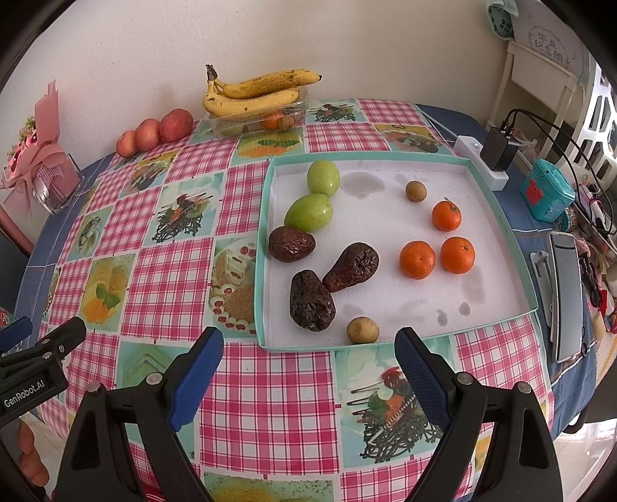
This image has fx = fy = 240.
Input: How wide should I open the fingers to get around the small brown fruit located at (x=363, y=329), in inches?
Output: 1.1 in
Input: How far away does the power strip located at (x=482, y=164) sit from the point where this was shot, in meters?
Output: 0.275 m
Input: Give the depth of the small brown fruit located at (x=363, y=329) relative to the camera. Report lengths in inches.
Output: 7.0 in
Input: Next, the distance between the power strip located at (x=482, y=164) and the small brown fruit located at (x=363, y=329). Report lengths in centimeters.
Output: 33.0 cm
